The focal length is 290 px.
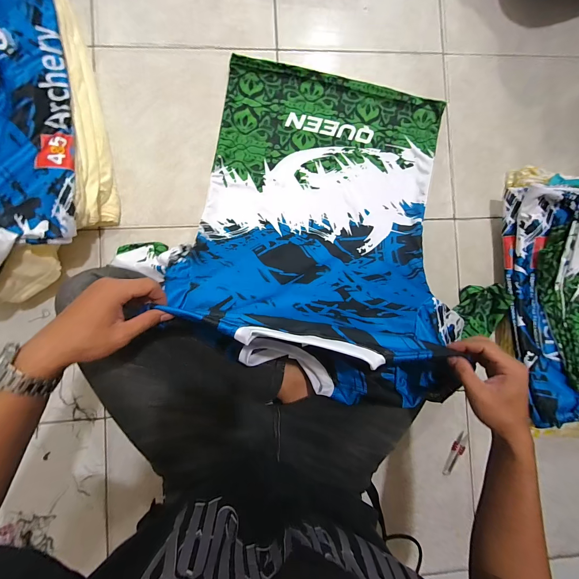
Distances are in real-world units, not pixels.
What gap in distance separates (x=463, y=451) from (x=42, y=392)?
756mm

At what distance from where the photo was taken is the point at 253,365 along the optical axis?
0.482 meters

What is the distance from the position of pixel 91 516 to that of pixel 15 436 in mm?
442

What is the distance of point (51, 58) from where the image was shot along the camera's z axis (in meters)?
0.502

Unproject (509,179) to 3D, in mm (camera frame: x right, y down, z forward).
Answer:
(511, -256, 666)

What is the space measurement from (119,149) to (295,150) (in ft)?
1.228

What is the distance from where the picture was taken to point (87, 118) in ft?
1.819

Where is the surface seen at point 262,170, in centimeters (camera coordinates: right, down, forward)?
(-6.1, -26.5, 63.9)

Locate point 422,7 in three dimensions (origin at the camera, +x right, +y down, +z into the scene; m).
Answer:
(0.311, -0.661, 0.671)

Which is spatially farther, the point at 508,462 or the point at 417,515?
the point at 417,515

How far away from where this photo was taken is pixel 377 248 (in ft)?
2.113

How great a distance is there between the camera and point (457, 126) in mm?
683

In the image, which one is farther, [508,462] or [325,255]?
[325,255]

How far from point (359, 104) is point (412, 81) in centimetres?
15.3

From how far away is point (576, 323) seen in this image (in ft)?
1.921

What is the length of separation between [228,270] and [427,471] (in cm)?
59.6

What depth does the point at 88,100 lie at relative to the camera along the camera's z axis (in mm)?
560

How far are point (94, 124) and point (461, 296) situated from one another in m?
0.850

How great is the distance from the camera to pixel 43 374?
28.0cm

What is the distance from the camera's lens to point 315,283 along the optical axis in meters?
0.564

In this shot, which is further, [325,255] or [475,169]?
[475,169]
